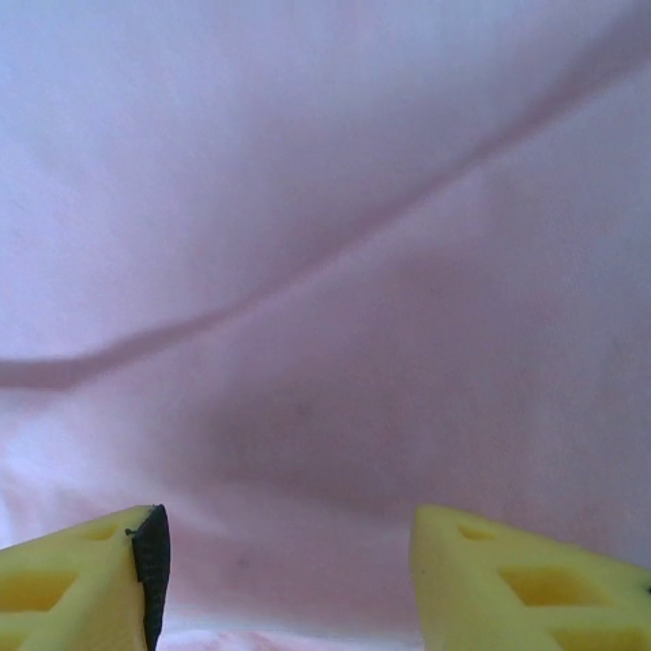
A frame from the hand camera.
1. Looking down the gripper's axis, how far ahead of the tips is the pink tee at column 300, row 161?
4.7 centimetres
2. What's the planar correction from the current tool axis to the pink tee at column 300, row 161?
0.3 centimetres to the right / 5.5 centimetres up
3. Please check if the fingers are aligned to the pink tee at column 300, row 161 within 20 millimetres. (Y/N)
N
